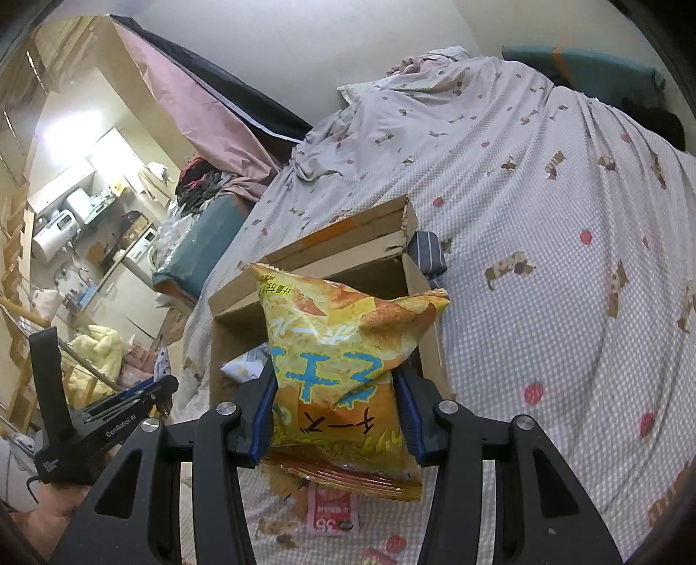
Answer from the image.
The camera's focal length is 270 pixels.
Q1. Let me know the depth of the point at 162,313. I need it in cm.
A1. 238.9

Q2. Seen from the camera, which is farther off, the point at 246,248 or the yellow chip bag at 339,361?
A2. point at 246,248

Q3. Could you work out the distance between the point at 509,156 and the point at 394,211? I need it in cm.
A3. 29.8

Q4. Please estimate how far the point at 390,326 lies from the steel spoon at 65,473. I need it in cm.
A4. no steel spoon in view

